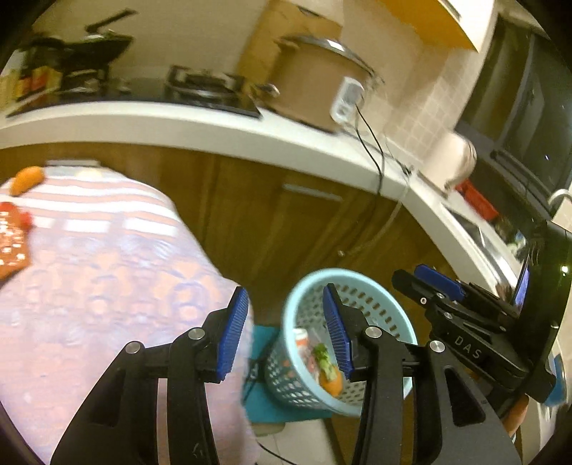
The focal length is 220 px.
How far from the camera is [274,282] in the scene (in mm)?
656

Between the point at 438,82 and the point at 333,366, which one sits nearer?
the point at 333,366

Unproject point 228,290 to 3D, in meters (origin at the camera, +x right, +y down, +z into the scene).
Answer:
(-0.069, 0.064, 0.251)

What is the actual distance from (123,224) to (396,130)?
1123mm

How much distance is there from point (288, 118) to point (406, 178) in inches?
14.04

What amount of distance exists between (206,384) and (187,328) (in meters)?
0.058

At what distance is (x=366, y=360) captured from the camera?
0.065 metres

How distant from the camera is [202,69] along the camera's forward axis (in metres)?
0.614

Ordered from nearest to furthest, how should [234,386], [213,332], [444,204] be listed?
[213,332], [234,386], [444,204]

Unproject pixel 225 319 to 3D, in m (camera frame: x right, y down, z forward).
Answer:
(-0.025, 0.035, 0.085)

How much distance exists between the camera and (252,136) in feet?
1.062

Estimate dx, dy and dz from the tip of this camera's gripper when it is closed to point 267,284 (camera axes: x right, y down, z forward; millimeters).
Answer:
(-56, 108, 523)

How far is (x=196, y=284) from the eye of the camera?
223 millimetres

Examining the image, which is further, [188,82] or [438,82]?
[438,82]

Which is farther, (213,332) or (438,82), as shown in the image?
(438,82)

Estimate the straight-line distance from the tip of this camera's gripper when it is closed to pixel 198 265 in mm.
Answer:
151

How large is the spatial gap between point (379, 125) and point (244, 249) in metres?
0.933

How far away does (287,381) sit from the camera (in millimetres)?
307

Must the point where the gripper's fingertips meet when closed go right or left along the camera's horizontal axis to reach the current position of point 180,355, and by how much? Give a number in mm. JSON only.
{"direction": "left", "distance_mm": 35}

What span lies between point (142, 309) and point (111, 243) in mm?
95

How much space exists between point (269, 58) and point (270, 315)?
0.968 metres

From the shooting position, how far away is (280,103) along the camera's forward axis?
476mm

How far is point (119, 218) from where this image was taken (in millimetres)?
225

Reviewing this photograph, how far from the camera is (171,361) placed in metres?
0.057

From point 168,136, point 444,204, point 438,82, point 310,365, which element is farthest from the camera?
point 438,82

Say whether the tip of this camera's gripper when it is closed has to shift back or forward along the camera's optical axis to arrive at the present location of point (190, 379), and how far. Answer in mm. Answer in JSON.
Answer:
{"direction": "back", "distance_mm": 79}

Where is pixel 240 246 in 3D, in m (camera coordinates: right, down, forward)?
(-0.109, 0.022, 0.519)
